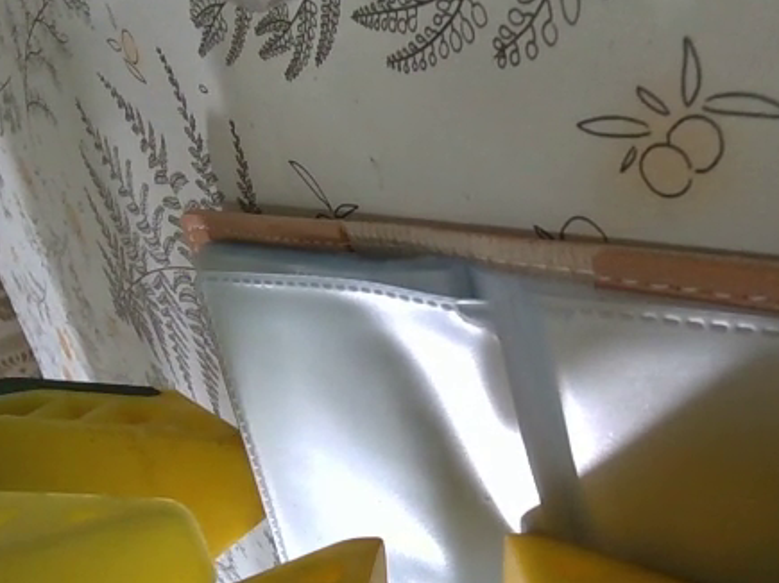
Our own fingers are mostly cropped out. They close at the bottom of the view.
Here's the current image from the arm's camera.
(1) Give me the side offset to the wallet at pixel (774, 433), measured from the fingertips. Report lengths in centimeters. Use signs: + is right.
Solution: 2.9
